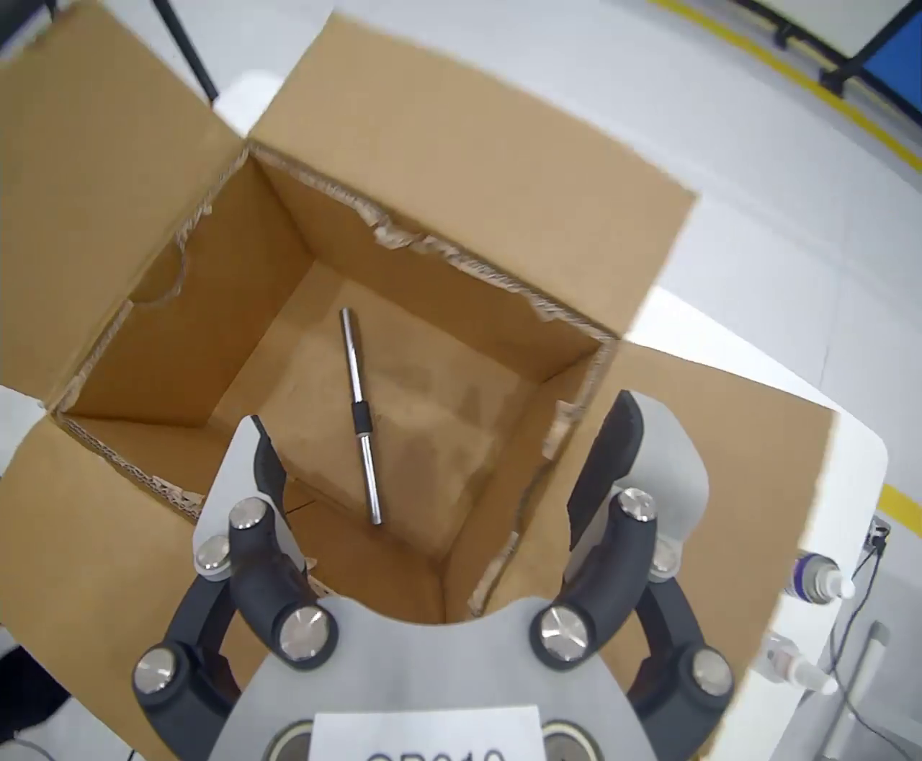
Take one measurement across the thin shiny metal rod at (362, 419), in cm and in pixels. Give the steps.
Real span ≈ 22.0 cm
Edge pixels: (345, 307), (378, 525)
Span in the image = √((378 − 345)² + (525 − 307)²) = 220 px
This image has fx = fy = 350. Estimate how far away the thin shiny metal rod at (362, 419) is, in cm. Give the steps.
Distance = focal length × real span / span in the image = 350 × 22.0 / 220 = 35.0 cm
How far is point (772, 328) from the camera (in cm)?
110.7
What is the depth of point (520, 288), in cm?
23.1
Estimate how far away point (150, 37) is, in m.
1.14
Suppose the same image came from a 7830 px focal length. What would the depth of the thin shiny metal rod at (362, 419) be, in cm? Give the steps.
Distance = focal length × real span / span in the image = 7830 × 22.0 / 220 = 783.0 cm
